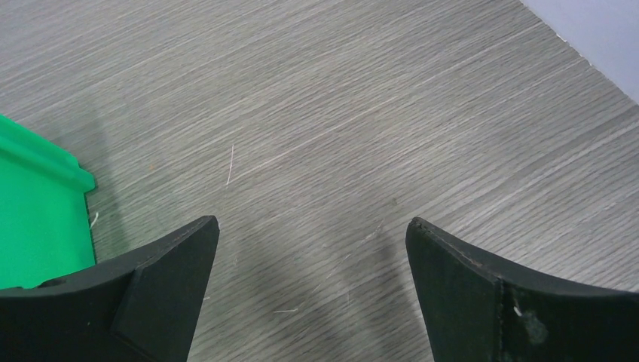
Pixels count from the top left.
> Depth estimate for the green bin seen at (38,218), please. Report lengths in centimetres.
Depth: 15.8 cm.
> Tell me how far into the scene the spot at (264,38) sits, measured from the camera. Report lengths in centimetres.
Approximately 24.3 cm.
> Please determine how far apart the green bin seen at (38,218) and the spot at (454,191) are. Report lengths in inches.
About 8.6 in apart.
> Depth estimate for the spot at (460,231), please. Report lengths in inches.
The camera is 7.0 in from the spot at (460,231).
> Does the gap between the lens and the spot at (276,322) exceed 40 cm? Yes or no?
No.
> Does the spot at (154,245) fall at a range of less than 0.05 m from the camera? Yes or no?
No.
